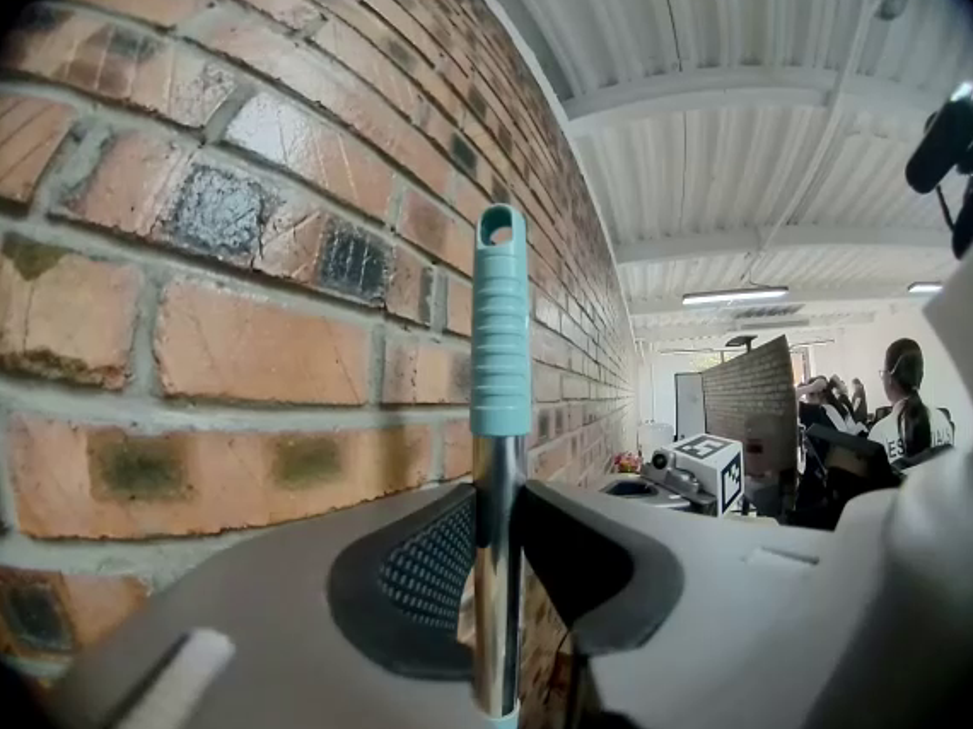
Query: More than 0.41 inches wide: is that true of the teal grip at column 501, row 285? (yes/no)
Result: yes
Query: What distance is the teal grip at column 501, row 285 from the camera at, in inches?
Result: 3.9 inches
